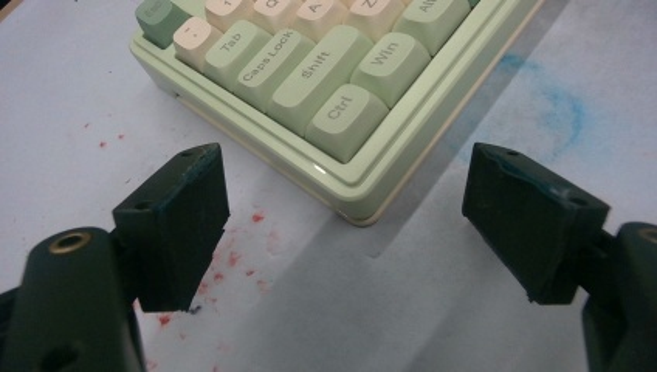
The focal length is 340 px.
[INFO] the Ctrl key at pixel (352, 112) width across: 21 millimetres
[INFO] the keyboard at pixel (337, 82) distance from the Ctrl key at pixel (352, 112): 17 millimetres
